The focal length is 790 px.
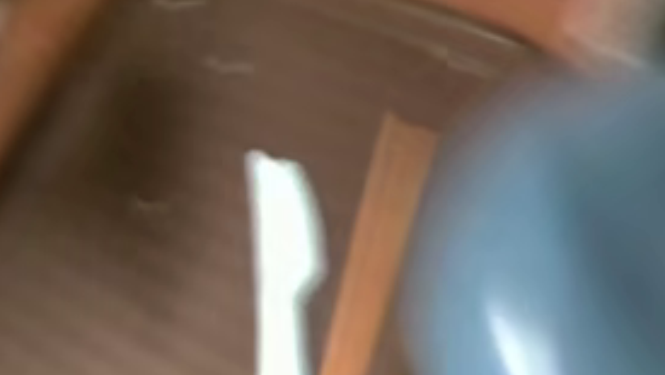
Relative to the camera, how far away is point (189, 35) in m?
0.483

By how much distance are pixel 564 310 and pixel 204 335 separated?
0.217 m

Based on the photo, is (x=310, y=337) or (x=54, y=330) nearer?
(x=310, y=337)

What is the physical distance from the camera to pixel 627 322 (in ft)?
0.830

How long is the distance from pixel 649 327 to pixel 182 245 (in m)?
0.259

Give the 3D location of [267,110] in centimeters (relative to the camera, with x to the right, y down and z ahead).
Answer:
(-3.8, -4.4, 45.1)

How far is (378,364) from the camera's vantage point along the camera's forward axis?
38.6 cm

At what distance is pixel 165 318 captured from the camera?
1.384 ft

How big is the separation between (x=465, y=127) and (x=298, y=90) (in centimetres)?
9.8

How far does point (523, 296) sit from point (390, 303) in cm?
14.3

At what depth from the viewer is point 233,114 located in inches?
17.93

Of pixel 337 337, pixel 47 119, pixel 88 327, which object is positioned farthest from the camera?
pixel 47 119

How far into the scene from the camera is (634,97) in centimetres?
26.8

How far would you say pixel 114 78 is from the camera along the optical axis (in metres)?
0.486

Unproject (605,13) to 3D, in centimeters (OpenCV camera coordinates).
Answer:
(14.2, -9.1, 42.2)

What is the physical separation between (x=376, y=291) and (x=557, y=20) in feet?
0.575

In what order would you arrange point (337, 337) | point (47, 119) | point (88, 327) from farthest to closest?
1. point (47, 119)
2. point (88, 327)
3. point (337, 337)

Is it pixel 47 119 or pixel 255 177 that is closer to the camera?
pixel 255 177

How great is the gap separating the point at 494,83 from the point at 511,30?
34mm

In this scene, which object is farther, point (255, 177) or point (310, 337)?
point (255, 177)

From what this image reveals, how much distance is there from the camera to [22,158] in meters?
0.483

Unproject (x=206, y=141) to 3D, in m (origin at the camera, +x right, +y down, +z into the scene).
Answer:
(-0.074, -0.026, 0.454)

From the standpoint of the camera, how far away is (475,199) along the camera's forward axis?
0.276m
